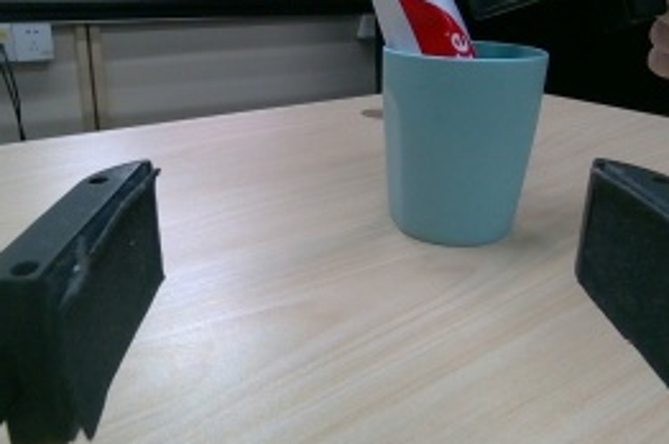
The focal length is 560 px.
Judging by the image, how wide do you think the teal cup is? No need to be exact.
Around 75 millimeters.
